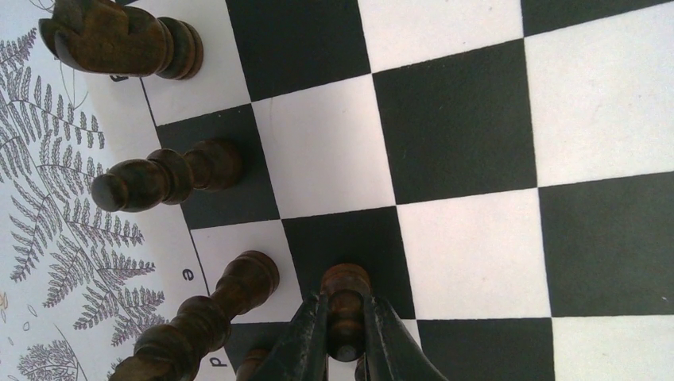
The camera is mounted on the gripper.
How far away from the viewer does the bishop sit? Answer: Seen from the camera, the bishop lies at a depth of 8.1 cm.
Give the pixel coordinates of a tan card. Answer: I don't see any tan card in this image.
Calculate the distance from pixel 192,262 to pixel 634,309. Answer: Pixel 192,262 and pixel 634,309 sit about 13.6 cm from each other.
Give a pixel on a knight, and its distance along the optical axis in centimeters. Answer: 120,38, 7.8 cm
